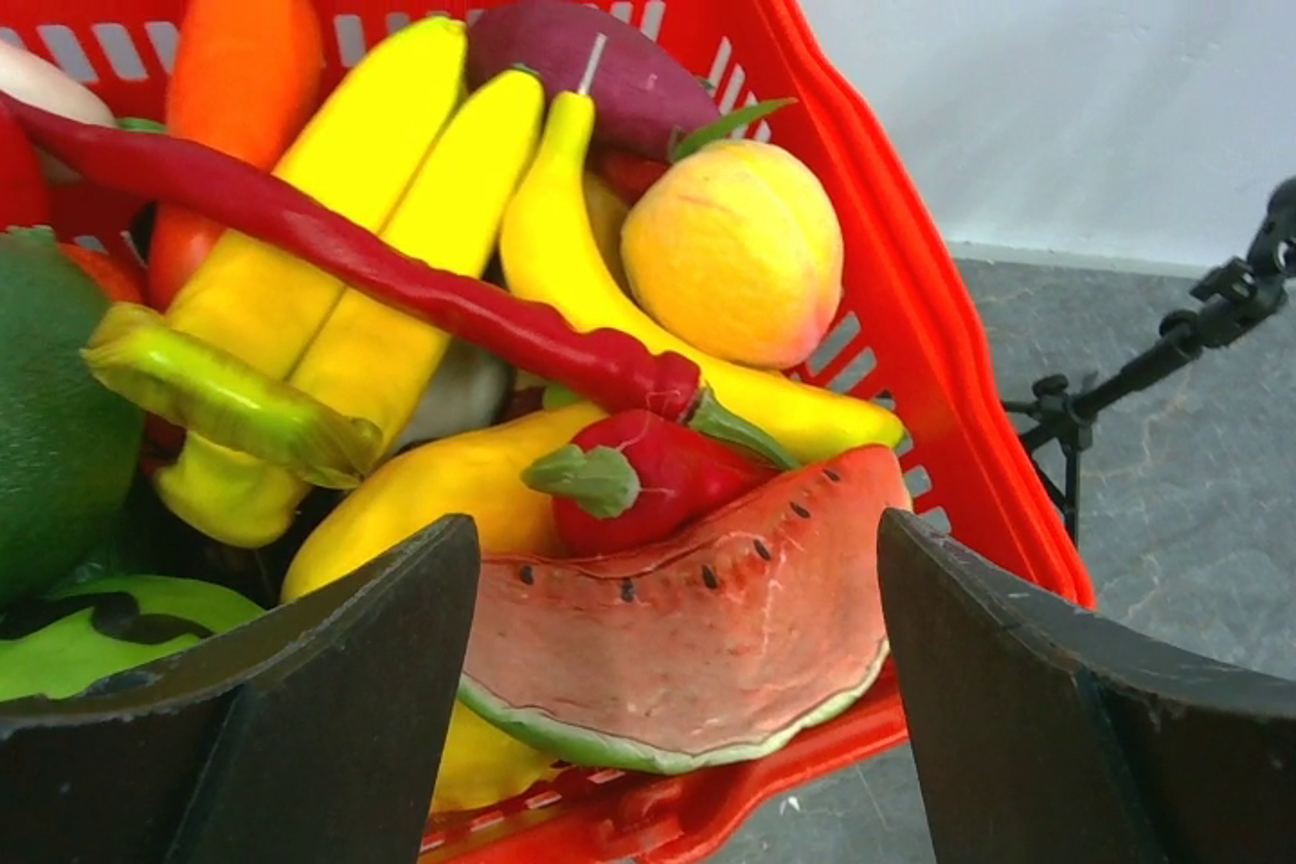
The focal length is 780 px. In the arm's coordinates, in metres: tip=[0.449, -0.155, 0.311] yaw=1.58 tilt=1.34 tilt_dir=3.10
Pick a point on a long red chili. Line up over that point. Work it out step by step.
Long red chili: pixel (150, 166)
Spot straight below the gripper: (633, 593)
Error right in the picture ≈ -0.142 m
Error up in the picture ≈ 0.118 m
Picture right, in the arm's axes = (cos(yaw), sin(yaw)) = (cos(1.58), sin(1.58)) = (-0.009, 1.000)
Picture up, in the arm's axes = (-sin(yaw), cos(yaw)) = (-1.000, -0.009)
Move = error right * picture right + error up * picture up = -0.142 * (-0.009, 1.000) + 0.118 * (-1.000, -0.009) = (-0.117, -0.143) m
New position = tip + move = (0.449, -0.155) + (-0.117, -0.143) = (0.332, -0.298) m
Length of the move = sqrt((-0.117)^2 + (-0.143)^2) = 0.185 m
Already lined up (within 0.02 m)? 0.185 >= 0.02, so no
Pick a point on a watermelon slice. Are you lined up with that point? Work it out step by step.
Watermelon slice: pixel (659, 656)
Spot straight below the gripper: (633, 593)
Error right in the picture ≈ 0.007 m
Error up in the picture ≈ -0.015 m
Picture right, in the arm's axes = (cos(yaw), sin(yaw)) = (cos(1.58), sin(1.58)) = (-0.009, 1.000)
Picture up, in the arm's axes = (-sin(yaw), cos(yaw)) = (-1.000, -0.009)
Move = error right * picture right + error up * picture up = 0.007 * (-0.009, 1.000) + (-0.015) * (-1.000, -0.009) = (0.015, 0.007) m
New position = tip + move = (0.449, -0.155) + (0.015, 0.007) = (0.464, -0.148) m
Length of the move = sqrt(0.015^2 + 0.007^2) = 0.017 m
Lined up (within 0.02 m)? 0.017 < 0.02, so yes
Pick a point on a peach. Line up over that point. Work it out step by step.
Peach: pixel (728, 233)
Spot straight below the gripper: (633, 593)
Error right in the picture ≈ 0.029 m
Error up in the picture ≈ 0.120 m
Picture right, in the arm's axes = (cos(yaw), sin(yaw)) = (cos(1.58), sin(1.58)) = (-0.009, 1.000)
Picture up, in the arm's axes = (-sin(yaw), cos(yaw)) = (-1.000, -0.009)
Move = error right * picture right + error up * picture up = 0.029 * (-0.009, 1.000) + 0.120 * (-1.000, -0.009) = (-0.120, 0.028) m
New position = tip + move = (0.449, -0.155) + (-0.120, 0.028) = (0.329, -0.127) m
Length of the move = sqrt((-0.120)^2 + 0.028^2) = 0.123 m
Already lined up (within 0.02 m)? 0.123 >= 0.02, so no
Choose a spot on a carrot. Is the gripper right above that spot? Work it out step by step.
Carrot: pixel (242, 90)
Spot straight below the gripper: (633, 593)
Error right in the picture ≈ -0.127 m
Error up in the picture ≈ 0.156 m
Picture right, in the arm's axes = (cos(yaw), sin(yaw)) = (cos(1.58), sin(1.58)) = (-0.009, 1.000)
Picture up, in the arm's axes = (-sin(yaw), cos(yaw)) = (-1.000, -0.009)
Move = error right * picture right + error up * picture up = -0.127 * (-0.009, 1.000) + 0.156 * (-1.000, -0.009) = (-0.155, -0.128) m
New position = tip + move = (0.449, -0.155) + (-0.155, -0.128) = (0.294, -0.283) m
Length of the move = sqrt((-0.155)^2 + (-0.128)^2) = 0.201 m
Lined up (within 0.02 m)? 0.201 >= 0.02, so no
